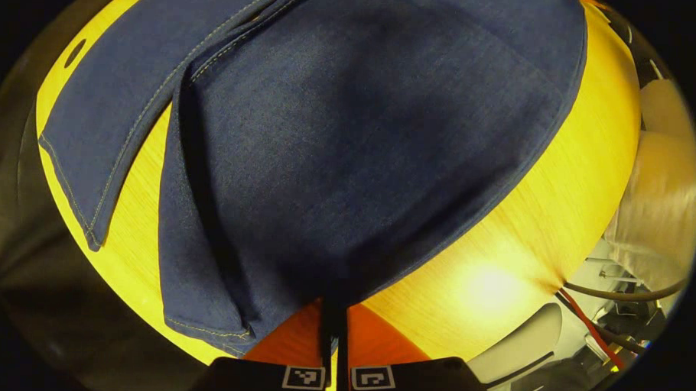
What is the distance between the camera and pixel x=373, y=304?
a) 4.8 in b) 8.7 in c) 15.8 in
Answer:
a) 4.8 in
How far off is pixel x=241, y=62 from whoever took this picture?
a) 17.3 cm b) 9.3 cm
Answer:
b) 9.3 cm
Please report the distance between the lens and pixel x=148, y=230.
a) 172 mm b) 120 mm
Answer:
b) 120 mm
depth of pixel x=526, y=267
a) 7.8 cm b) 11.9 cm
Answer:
b) 11.9 cm
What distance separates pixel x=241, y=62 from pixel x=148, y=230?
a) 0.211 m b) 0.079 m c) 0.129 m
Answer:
c) 0.129 m
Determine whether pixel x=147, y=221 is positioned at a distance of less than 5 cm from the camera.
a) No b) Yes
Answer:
a) No
